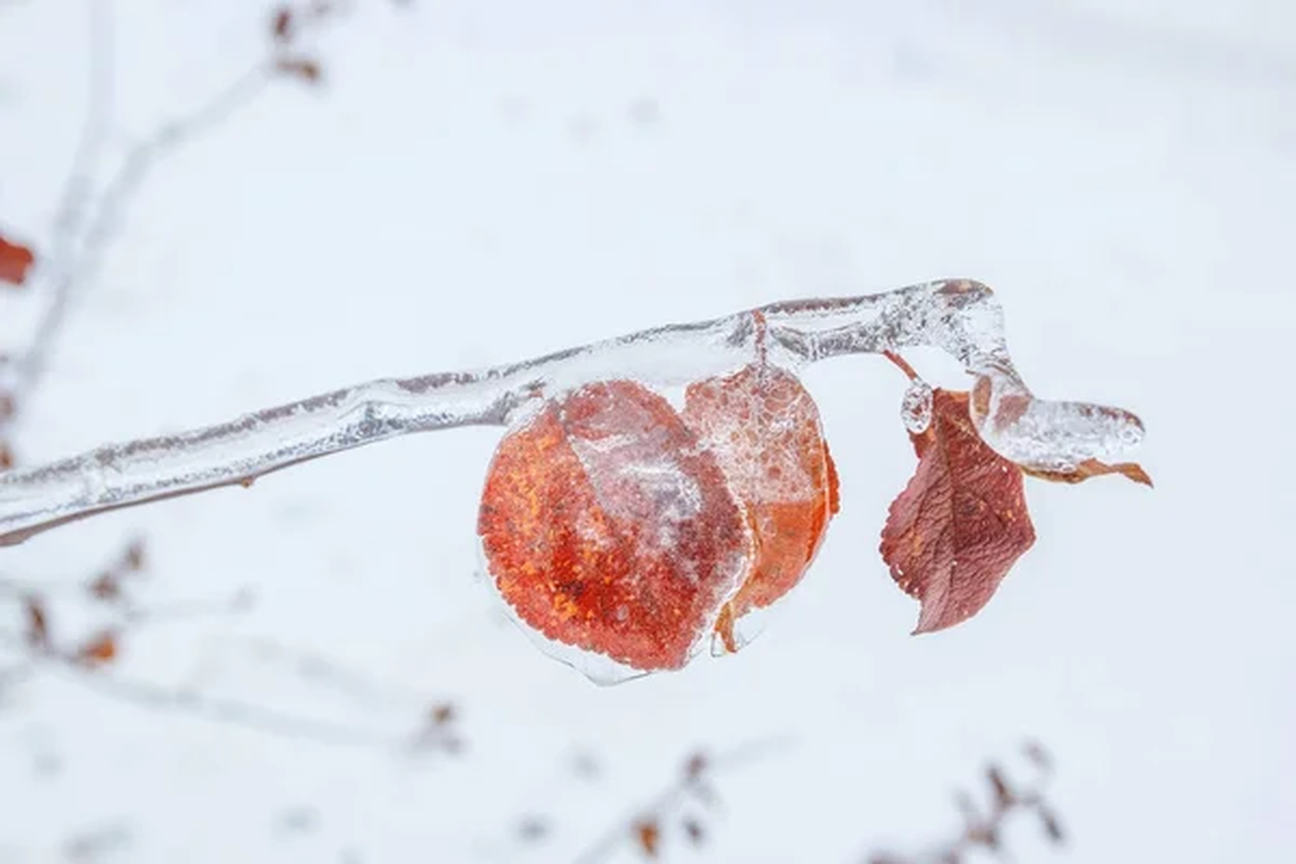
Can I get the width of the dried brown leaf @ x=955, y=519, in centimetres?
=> 2.4 centimetres
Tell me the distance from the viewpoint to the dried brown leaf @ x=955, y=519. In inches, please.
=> 10.3 inches
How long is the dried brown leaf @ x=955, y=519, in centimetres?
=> 3.8 centimetres
